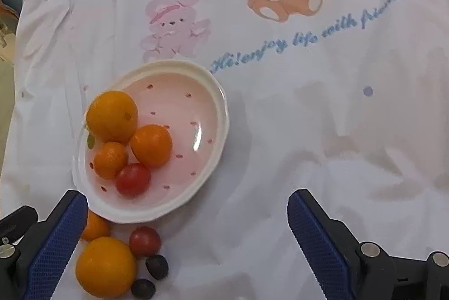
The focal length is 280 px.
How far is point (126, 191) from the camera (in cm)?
27.6
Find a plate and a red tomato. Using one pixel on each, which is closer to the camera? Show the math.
Plate: at (177, 95), depth ~ 33.5 cm
Red tomato: at (134, 179), depth ~ 27.6 cm
Depths: 27.6 < 33.5
Closer: red tomato
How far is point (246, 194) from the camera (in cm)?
23.3
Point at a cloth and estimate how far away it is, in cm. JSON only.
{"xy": [400, 93], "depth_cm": 20.8}
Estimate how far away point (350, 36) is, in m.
0.266
